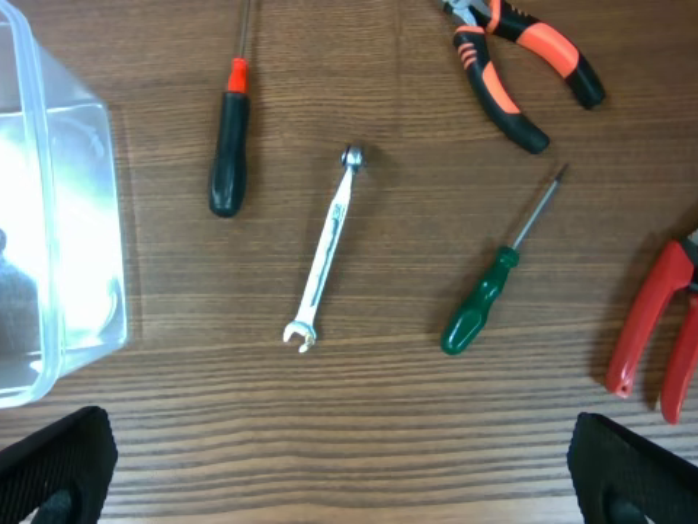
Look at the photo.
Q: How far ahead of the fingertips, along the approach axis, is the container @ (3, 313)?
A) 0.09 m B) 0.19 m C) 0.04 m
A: B
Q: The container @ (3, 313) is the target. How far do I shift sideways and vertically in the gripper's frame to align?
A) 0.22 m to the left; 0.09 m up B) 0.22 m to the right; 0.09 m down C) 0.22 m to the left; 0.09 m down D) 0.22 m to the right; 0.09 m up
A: C
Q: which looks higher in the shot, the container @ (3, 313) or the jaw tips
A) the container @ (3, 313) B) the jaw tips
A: A
